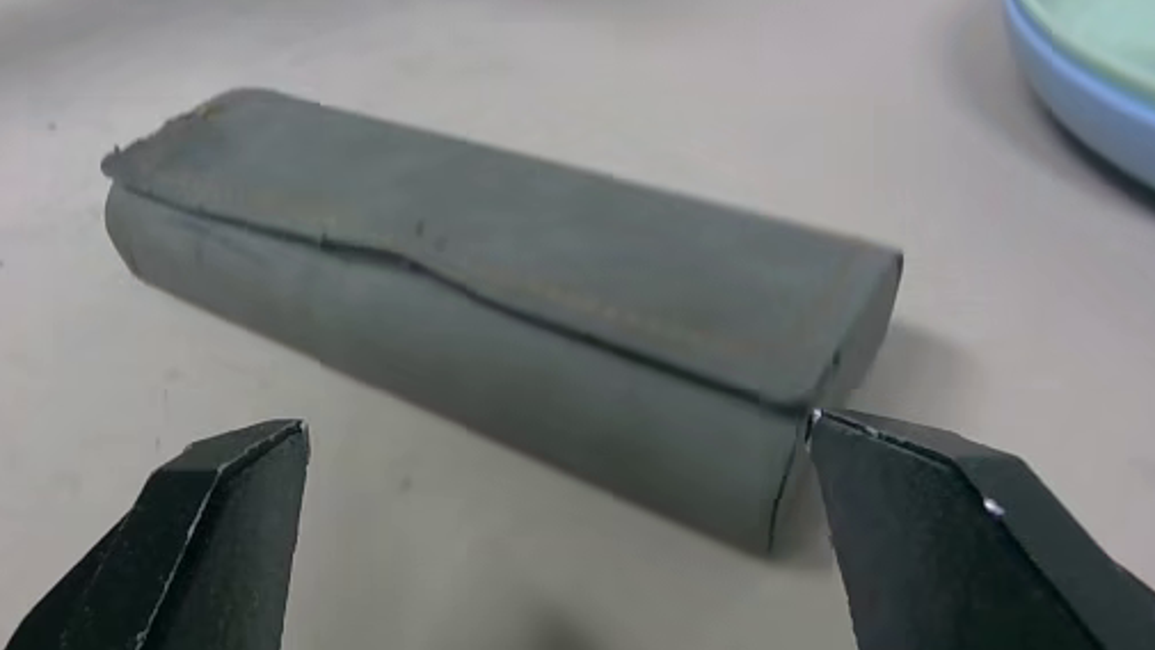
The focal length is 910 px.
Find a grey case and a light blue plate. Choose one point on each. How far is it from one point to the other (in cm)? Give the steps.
Grey case: pixel (646, 339), depth ≈ 12.9 cm
Light blue plate: pixel (1140, 136), depth ≈ 17.0 cm
Offset across the image ≈ 11.1 cm
Depth offset = 17.0 − 12.9 = 4.1 cm
Straight-line distance = √(offset across the image² + depth offset²) = √(11.1² + 4.1²) = 11.8 cm
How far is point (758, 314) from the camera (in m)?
0.131
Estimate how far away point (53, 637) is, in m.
0.063
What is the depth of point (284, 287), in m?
0.170
